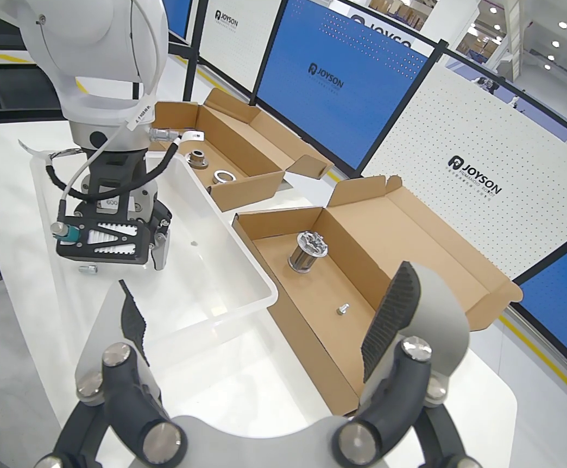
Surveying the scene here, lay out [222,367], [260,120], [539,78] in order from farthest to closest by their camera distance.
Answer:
[539,78] > [260,120] > [222,367]

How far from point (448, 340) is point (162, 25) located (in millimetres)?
286

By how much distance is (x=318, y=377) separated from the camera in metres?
0.315

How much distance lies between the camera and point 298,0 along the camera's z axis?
220.5 cm

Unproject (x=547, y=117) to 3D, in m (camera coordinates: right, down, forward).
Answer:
(1.582, -0.702, 1.552)

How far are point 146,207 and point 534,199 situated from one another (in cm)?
211.5

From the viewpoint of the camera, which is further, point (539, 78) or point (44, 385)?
point (539, 78)

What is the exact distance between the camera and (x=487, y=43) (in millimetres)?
4142

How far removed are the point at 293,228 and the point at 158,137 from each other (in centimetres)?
31.2

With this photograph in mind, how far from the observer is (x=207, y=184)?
52.8 cm

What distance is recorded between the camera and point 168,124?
25.73 inches

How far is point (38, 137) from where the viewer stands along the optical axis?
0.445m

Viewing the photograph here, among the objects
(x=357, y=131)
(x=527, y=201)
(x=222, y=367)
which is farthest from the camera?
(x=357, y=131)

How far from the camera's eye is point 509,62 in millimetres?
4256

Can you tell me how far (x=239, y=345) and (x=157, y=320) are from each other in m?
0.104

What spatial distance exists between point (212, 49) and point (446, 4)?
362.5 centimetres

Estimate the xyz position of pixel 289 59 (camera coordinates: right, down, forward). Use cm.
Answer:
(4.7, -154.1, 239.3)

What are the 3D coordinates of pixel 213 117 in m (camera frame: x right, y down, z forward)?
(-0.180, -0.294, 0.683)

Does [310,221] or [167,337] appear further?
[310,221]

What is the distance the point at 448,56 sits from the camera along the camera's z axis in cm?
170.5

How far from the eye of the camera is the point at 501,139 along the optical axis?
1649 millimetres

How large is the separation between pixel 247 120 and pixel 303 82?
183.0 cm

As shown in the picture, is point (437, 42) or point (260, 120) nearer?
point (260, 120)
